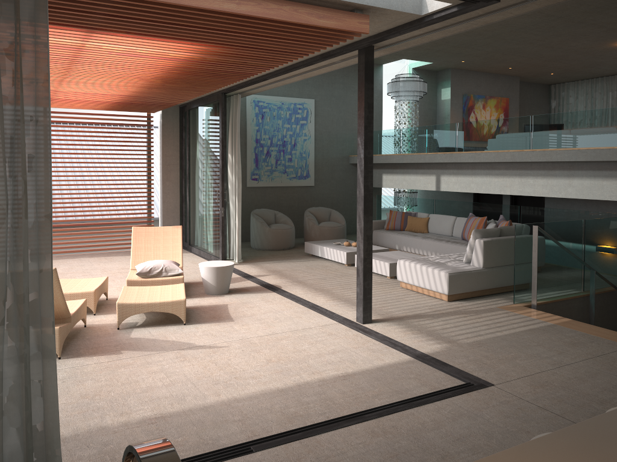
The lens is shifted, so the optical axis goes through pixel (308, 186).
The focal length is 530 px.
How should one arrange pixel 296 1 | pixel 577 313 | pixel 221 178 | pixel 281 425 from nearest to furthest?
pixel 281 425, pixel 296 1, pixel 577 313, pixel 221 178

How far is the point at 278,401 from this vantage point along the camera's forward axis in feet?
12.5

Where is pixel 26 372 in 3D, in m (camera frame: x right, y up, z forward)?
(-1.25, -0.83, 2.36)

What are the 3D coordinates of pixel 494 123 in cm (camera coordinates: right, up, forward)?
(331, 112, 946)

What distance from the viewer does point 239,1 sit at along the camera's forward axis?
378 centimetres

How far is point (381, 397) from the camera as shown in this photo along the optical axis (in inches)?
153

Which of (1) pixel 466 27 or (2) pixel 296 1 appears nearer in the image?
(2) pixel 296 1

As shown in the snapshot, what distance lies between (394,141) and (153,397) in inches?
354

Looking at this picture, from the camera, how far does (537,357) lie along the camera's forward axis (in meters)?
4.69

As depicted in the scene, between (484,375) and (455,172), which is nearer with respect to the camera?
(484,375)

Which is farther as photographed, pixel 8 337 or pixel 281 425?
pixel 281 425

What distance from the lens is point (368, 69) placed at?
5.57 metres

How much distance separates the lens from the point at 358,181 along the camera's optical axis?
5.67 metres

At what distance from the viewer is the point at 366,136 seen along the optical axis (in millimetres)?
5590

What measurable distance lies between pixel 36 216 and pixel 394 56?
1110cm

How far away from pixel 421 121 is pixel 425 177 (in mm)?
3483

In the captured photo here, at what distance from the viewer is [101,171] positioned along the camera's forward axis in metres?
10.4

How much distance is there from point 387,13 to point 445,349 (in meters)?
3.03

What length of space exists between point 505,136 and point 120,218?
7443 mm

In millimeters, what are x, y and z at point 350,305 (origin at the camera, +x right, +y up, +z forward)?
(504, -1439, 6403)

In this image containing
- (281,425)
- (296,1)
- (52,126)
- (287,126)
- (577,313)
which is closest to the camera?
(281,425)

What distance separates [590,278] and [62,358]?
6.30 metres

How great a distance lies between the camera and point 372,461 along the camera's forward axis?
3.01 m
